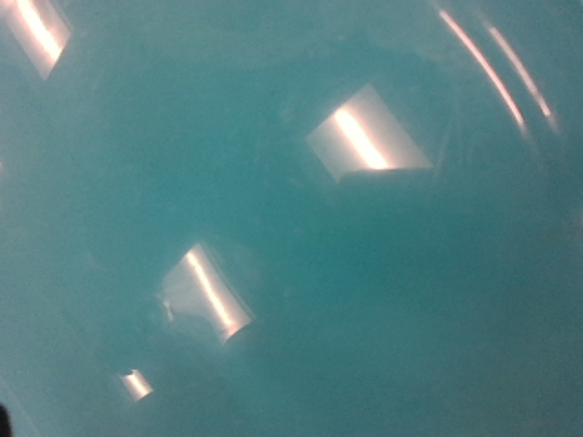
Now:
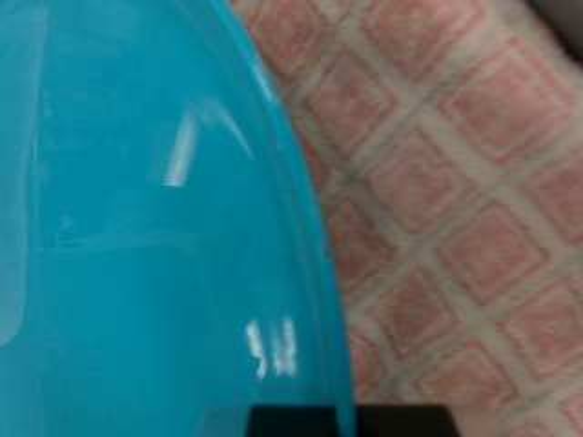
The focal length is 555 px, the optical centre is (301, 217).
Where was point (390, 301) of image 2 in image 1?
out of view
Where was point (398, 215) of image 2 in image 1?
out of view
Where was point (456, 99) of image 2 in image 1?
out of view
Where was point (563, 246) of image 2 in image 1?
out of view
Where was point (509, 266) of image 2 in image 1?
out of view
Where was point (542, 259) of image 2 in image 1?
out of view
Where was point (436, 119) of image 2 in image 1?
out of view
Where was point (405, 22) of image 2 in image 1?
out of view
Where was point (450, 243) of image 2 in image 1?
out of view
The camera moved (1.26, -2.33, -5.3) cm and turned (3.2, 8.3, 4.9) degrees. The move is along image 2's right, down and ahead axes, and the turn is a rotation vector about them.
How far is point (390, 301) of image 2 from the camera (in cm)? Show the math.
In image 1: out of view, so can't triangulate
Estimated depth ≈ 12.7 cm
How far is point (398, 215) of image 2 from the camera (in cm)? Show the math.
In image 1: out of view, so can't triangulate
Estimated depth ≈ 12.1 cm
